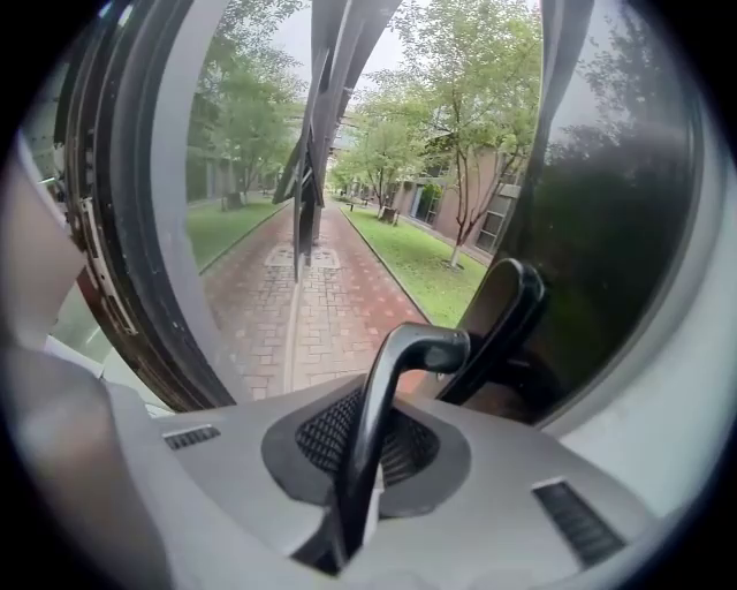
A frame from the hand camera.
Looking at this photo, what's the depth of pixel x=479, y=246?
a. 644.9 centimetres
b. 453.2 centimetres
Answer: a
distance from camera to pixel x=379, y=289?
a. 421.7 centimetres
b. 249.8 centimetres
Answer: b
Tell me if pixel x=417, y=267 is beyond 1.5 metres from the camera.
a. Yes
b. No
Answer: a
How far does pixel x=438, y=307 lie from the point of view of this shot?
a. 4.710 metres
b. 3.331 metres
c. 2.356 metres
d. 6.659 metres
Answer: c
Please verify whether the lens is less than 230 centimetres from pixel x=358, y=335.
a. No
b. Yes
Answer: b
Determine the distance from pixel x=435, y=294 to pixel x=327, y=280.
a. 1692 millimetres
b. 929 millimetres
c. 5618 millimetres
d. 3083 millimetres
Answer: a
